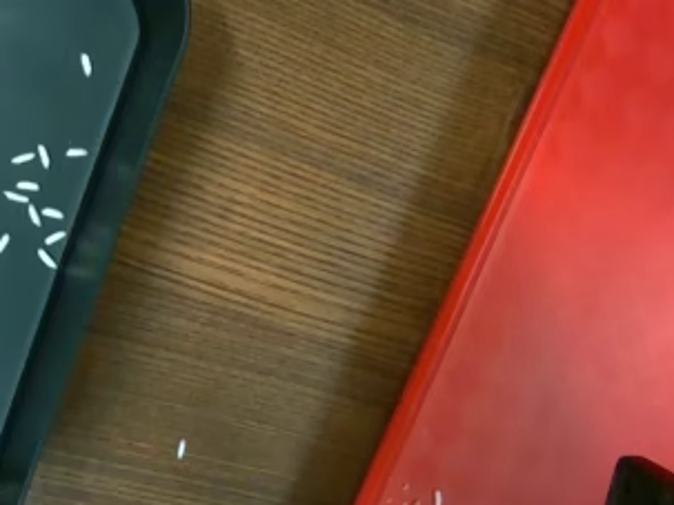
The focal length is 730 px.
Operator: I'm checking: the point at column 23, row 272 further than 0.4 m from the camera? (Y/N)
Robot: N
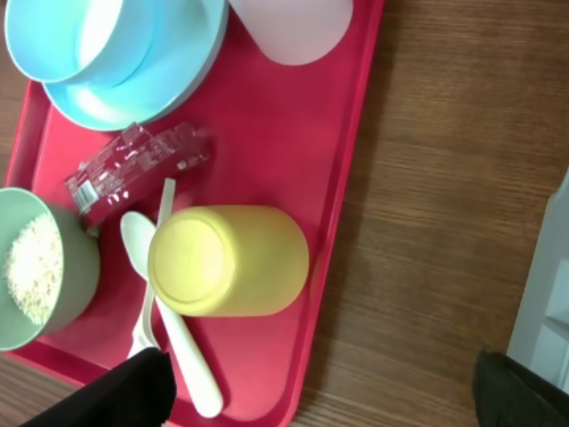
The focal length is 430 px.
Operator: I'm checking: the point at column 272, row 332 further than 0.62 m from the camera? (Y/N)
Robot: N
